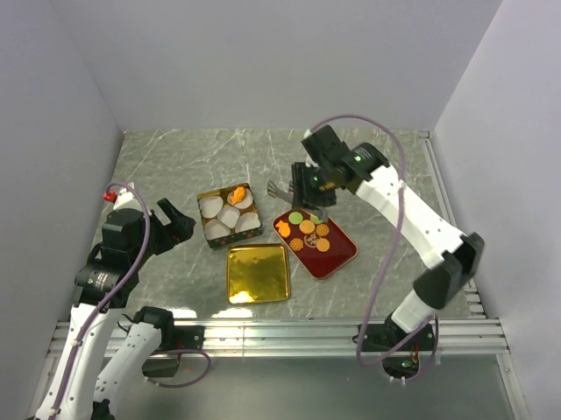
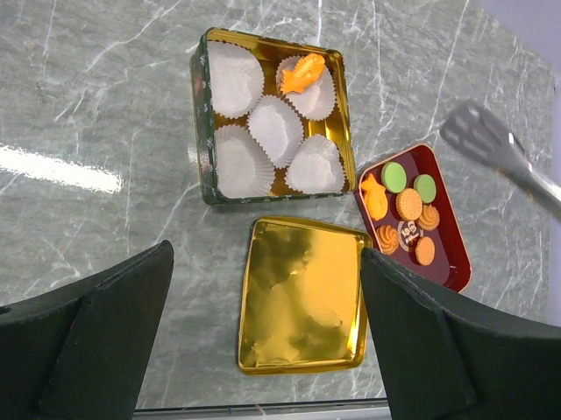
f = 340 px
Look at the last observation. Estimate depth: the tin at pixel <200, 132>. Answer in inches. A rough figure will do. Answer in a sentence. Measured from the camera, the tin at pixel <200, 132> is 14 in away.
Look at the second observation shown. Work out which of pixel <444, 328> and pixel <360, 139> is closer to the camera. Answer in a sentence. Between pixel <444, 328> and pixel <360, 139>, the one more in the foreground is pixel <444, 328>.
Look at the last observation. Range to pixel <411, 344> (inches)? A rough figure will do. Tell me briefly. Pixel <411, 344> sits 4 in from the camera.
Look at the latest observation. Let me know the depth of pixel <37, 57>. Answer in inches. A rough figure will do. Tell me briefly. The picture puts pixel <37, 57> at a depth of 12 in.
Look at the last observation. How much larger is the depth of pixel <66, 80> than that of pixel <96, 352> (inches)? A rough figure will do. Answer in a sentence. How much farther pixel <66, 80> is than pixel <96, 352> from the camera: 9 in.
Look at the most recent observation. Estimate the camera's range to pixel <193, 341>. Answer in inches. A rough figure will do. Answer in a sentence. The estimated depth of pixel <193, 341> from the camera is 14 in.
